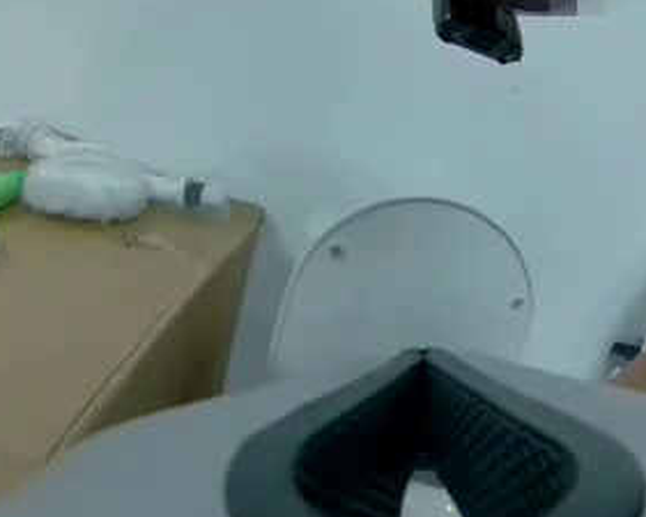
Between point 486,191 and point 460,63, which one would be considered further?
point 486,191

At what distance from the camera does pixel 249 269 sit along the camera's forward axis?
2.323 ft

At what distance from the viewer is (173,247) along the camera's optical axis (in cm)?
48.6

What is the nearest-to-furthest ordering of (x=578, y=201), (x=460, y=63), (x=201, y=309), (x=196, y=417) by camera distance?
(x=196, y=417) → (x=201, y=309) → (x=460, y=63) → (x=578, y=201)

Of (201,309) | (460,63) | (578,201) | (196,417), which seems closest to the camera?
(196,417)

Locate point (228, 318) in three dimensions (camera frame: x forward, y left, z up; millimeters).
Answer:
(667, 174, -111)

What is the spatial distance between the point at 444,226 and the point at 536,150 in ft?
1.07

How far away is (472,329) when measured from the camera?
479mm

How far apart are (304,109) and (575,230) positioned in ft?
2.04

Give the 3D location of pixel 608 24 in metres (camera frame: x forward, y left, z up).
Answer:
(0.443, -0.570, 0.467)

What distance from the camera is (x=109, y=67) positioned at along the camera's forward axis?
0.59m

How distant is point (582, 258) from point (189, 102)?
88.4 cm

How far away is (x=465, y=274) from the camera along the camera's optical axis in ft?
1.50

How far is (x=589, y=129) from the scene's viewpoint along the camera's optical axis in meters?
0.54

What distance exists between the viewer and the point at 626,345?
72.2cm

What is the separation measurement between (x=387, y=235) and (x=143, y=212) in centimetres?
38.1

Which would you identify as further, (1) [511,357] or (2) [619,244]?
(2) [619,244]

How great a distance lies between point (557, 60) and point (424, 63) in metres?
0.28

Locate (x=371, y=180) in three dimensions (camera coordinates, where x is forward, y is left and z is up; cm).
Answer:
(62.2, -8.6, 14.2)

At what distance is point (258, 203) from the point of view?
0.66m

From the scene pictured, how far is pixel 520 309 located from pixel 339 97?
464 millimetres

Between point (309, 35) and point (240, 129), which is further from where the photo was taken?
point (240, 129)

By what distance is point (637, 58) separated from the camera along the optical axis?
459 millimetres
